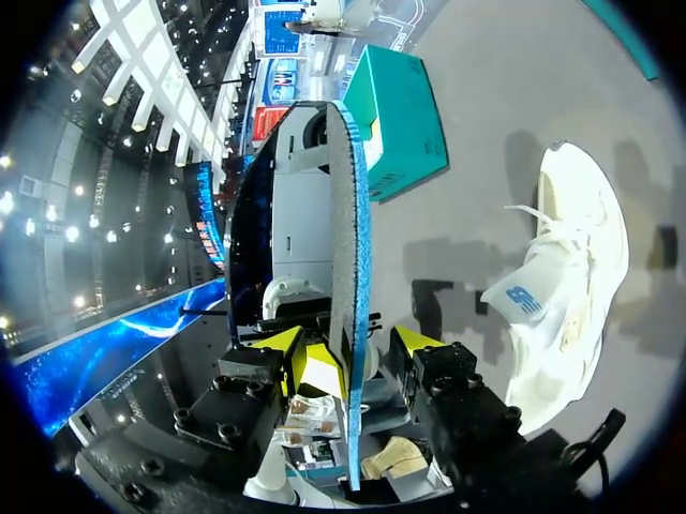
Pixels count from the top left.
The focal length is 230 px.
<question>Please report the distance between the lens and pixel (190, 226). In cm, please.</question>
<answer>509.0 centimeters</answer>
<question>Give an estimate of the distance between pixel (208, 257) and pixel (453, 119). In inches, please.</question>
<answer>251.0 inches</answer>
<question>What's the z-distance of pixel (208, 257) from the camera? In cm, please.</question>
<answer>531.7 centimeters</answer>
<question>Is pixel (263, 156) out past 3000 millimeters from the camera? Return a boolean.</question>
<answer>False</answer>
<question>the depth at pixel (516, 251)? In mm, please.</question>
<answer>251 millimeters</answer>
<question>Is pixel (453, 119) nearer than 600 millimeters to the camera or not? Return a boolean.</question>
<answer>True</answer>
